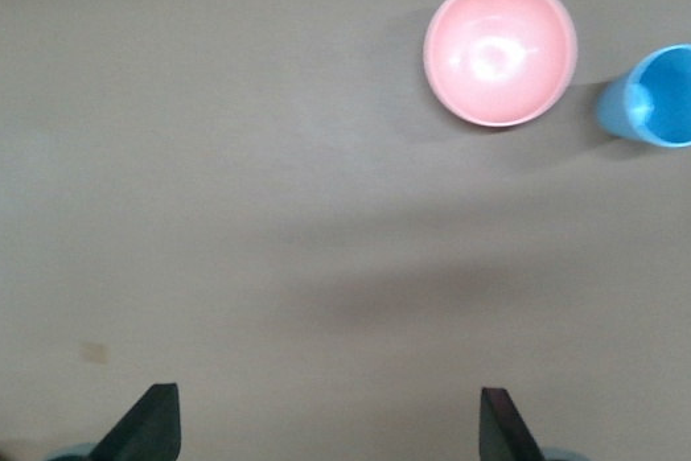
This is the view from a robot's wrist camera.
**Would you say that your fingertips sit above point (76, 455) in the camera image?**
yes

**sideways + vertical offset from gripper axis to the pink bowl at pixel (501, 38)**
right: 147 mm, up: 191 mm

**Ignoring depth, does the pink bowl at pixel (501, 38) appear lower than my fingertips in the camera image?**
no

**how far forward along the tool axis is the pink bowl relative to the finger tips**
367 mm

